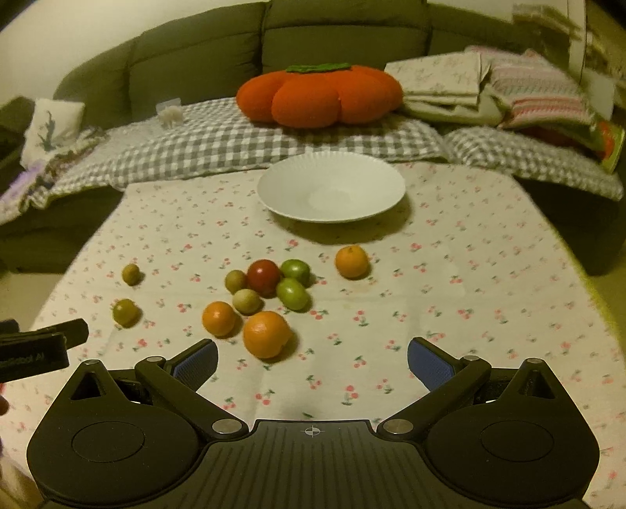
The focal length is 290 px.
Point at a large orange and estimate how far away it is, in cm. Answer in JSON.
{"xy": [267, 334], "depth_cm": 23.8}
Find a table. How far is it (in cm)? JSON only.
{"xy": [470, 282], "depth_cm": 29.9}
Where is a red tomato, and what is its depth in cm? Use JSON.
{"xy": [263, 277], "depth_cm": 29.4}
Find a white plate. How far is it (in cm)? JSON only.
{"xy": [331, 187], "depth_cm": 45.4}
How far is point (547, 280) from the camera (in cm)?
28.6
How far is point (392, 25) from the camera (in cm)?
70.7
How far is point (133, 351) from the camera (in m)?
0.264
